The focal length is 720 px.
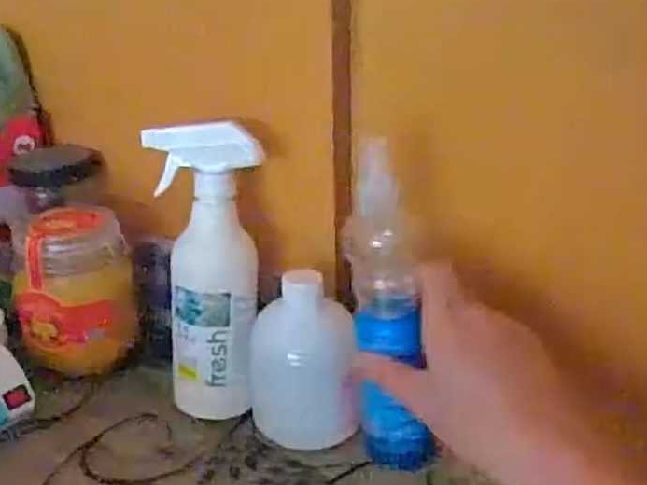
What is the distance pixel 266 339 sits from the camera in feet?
1.760

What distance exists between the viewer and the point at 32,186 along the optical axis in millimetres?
702

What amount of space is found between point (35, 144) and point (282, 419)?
1.263 ft

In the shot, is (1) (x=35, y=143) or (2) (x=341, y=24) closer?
(2) (x=341, y=24)

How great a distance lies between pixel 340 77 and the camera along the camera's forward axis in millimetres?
511

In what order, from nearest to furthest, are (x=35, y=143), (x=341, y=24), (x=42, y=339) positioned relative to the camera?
(x=341, y=24) < (x=42, y=339) < (x=35, y=143)

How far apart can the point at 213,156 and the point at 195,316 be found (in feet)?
0.396

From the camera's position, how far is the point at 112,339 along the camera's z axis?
612 mm

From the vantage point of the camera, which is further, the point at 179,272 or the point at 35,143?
the point at 35,143

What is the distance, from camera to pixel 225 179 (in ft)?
1.735

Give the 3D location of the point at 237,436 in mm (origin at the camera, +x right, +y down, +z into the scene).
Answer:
(-68, 151, 554)

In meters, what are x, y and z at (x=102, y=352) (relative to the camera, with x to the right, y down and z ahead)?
(-0.194, 0.097, 0.610)

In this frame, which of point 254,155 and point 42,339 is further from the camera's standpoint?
point 42,339

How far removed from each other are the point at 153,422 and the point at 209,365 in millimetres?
81

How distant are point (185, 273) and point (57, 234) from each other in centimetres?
12.9

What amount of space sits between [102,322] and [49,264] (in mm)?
68

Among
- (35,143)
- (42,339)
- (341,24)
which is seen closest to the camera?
(341,24)

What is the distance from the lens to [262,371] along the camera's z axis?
21.33 inches

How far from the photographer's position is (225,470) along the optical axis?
1.699 feet

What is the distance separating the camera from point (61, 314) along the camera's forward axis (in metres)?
0.591

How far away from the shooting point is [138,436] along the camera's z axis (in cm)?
55.2

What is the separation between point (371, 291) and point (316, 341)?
0.106m

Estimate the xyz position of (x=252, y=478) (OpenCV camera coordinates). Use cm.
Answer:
(-5.2, 16.8, 51.0)
